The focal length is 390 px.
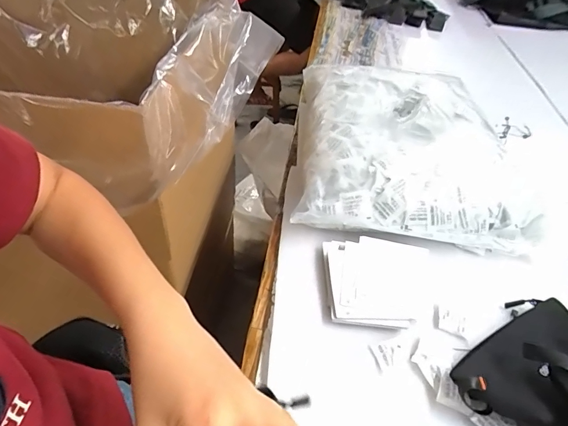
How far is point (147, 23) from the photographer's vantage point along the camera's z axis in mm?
776

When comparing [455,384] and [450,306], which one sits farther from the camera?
[450,306]

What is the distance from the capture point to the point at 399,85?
74.3 cm

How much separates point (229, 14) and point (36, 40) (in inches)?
16.41

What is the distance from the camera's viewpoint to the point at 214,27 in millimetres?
666

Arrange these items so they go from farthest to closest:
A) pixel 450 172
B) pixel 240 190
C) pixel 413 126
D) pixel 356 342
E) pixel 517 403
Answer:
pixel 240 190 → pixel 413 126 → pixel 450 172 → pixel 356 342 → pixel 517 403

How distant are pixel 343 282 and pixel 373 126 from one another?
0.884 feet

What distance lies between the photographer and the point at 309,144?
0.660 m

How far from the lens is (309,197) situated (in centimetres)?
55.1

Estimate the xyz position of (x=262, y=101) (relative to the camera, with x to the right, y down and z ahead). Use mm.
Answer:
(-121, -634, 2244)

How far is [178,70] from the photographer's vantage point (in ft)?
1.666

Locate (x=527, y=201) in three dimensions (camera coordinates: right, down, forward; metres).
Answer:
(0.352, -0.016, 0.571)

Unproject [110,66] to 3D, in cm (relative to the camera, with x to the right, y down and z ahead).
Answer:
(-35.5, -29.9, 80.3)

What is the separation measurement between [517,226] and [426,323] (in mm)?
208

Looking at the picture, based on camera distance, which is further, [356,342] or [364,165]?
[364,165]

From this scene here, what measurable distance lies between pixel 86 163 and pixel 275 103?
187.1 centimetres

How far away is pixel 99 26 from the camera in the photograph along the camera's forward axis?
31.19 inches

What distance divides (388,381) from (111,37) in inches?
31.75

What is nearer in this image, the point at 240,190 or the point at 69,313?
the point at 69,313

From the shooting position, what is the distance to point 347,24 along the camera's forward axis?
4.407ft

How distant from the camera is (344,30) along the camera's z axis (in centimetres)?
134.9

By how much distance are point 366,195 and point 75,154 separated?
14.44 inches

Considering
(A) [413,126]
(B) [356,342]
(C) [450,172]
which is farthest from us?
(A) [413,126]
